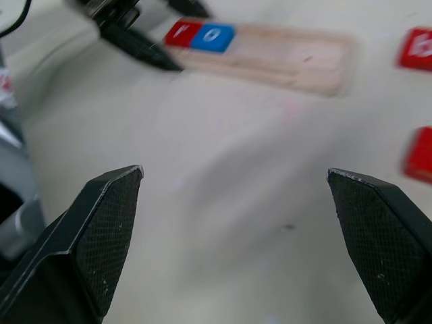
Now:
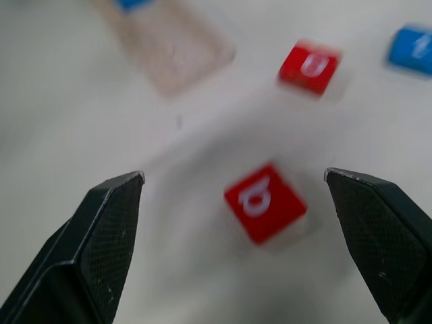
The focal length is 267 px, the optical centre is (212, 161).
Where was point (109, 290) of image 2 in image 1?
on the gripper
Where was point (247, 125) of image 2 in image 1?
hidden
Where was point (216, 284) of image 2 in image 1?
out of view
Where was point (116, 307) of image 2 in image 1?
on the gripper
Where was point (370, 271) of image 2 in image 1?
on the gripper
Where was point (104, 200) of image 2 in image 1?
on the gripper
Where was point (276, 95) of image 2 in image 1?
hidden
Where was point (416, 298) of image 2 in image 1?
on the gripper
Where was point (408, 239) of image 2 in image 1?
on the gripper
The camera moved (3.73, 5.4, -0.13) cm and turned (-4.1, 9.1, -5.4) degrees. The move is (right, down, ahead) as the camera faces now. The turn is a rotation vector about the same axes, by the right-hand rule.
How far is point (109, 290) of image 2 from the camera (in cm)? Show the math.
In image 1: it moves with the camera, so can't triangulate
Estimated depth: about 6.8 cm
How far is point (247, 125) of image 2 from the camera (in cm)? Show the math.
In image 1: hidden, so can't triangulate
Estimated depth: about 14.8 cm
